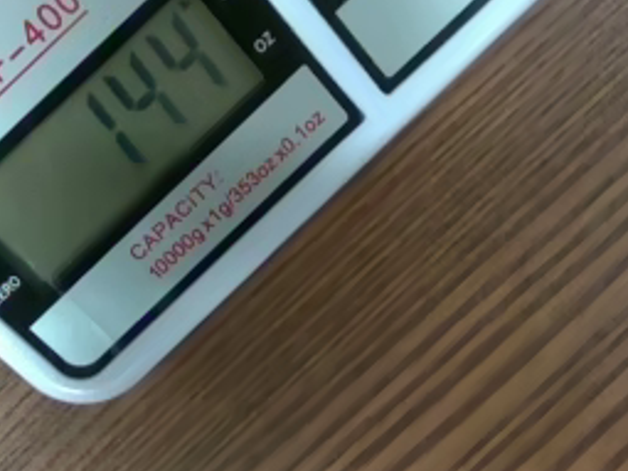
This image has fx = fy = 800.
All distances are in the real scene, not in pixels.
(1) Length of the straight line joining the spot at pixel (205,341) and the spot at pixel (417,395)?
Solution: Around 46mm
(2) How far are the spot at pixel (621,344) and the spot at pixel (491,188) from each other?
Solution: Around 46mm
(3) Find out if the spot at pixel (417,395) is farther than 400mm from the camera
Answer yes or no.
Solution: No
